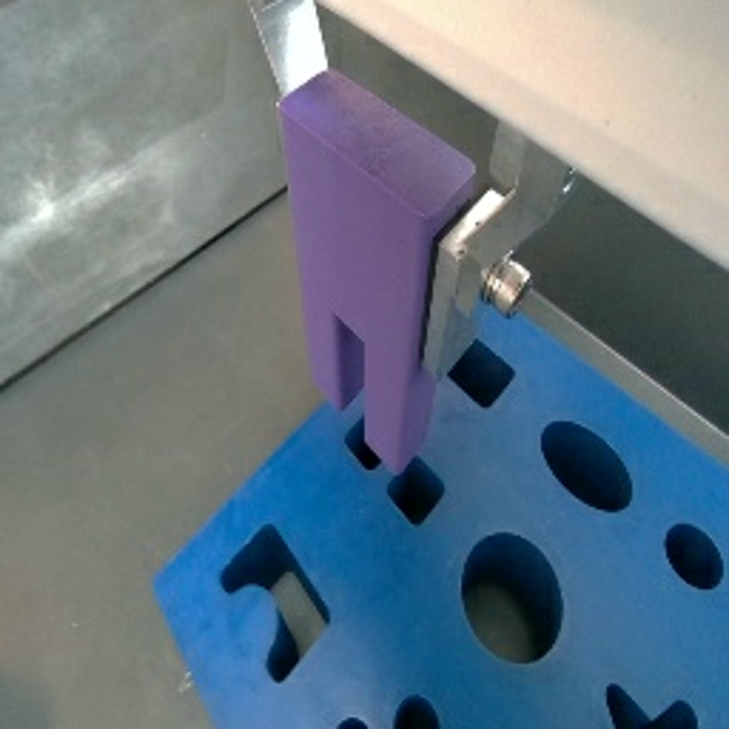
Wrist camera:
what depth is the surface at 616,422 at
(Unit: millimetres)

231 millimetres

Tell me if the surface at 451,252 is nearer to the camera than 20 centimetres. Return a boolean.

True

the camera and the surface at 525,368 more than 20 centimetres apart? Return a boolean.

True

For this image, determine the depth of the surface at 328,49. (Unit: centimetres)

45.7 centimetres

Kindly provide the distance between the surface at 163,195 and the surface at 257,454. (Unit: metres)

0.218 metres

